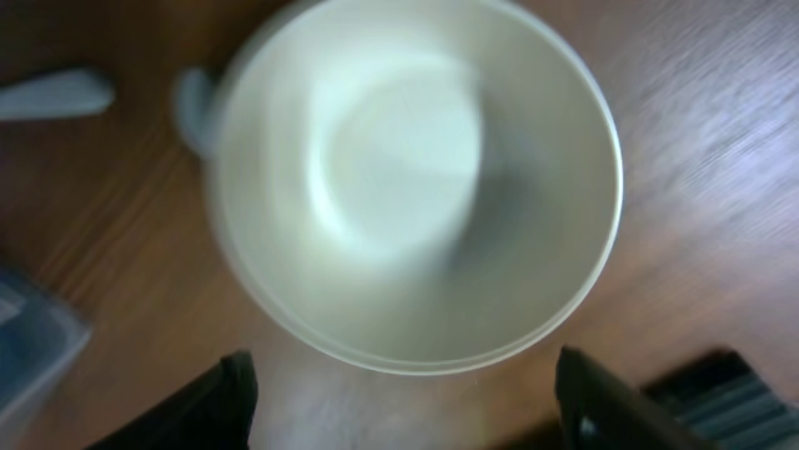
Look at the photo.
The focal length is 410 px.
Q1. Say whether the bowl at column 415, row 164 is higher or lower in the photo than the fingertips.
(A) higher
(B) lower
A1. A

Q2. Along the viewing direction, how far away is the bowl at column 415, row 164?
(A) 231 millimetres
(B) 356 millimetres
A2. A

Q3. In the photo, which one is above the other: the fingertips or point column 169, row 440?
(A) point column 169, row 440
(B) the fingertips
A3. B

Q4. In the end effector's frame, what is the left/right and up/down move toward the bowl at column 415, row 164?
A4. 10 millimetres to the right, 6 millimetres up

